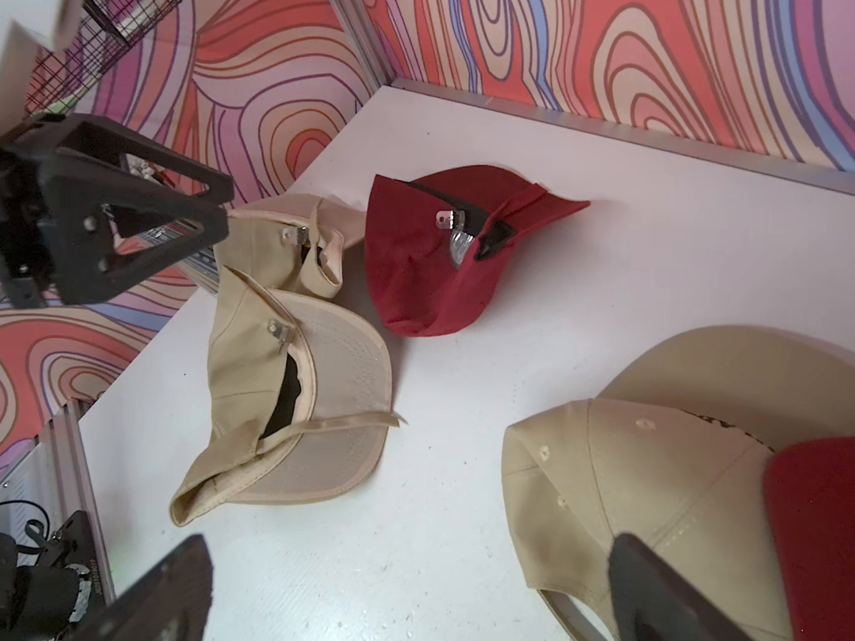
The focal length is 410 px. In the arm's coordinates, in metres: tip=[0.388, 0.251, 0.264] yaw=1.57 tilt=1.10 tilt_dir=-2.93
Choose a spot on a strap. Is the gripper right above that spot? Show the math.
Strap: pixel (369, 418)
Going straight down, the gripper lands at: (545, 601)
Gap right in the picture ≈ -0.141 m
Gap up in the picture ≈ 0.139 m
Picture right, in the arm's axes = (cos(yaw), sin(yaw)) = (cos(1.57), sin(1.57)) = (0.001, 1.000)
Picture up, in the arm's axes = (-sin(yaw), cos(yaw)) = (-1.000, 0.001)
Move = gap right · picture right + gap up · picture up = -0.141 · (0.001, 1.000) + 0.139 · (-1.000, 0.001) = (-0.139, -0.141) m
Target = tip + move = (0.388, 0.251) + (-0.139, -0.141) = (0.249, 0.110) m
Distance to move = √((-0.139)² + (-0.141)²) = 0.198 m
Lined up (within 0.02 m)? 0.198 ≥ 0.02, so no
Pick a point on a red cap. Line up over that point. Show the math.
Red cap: pixel (497, 200)
Going straight down, the gripper lands at: (545, 601)
Gap right in the picture ≈ 0.008 m (as if seen from straight overhead; perspective puts the point's pixel left of the landing spot)
Gap up in the picture ≈ 0.334 m
Picture right, in the arm's axes = (cos(yaw), sin(yaw)) = (cos(1.57), sin(1.57)) = (0.001, 1.000)
Picture up, in the arm's axes = (-sin(yaw), cos(yaw)) = (-1.000, 0.001)
Move = gap right · picture right + gap up · picture up = 0.008 · (0.001, 1.000) + 0.334 · (-1.000, 0.001) = (-0.334, 0.008) m
Target = tip + move = (0.388, 0.251) + (-0.334, 0.008) = (0.054, 0.259) m
Distance to move = √((-0.334)² + 0.008²) = 0.334 m
Lined up already (within 0.02 m)? 0.334 ≥ 0.02, so no
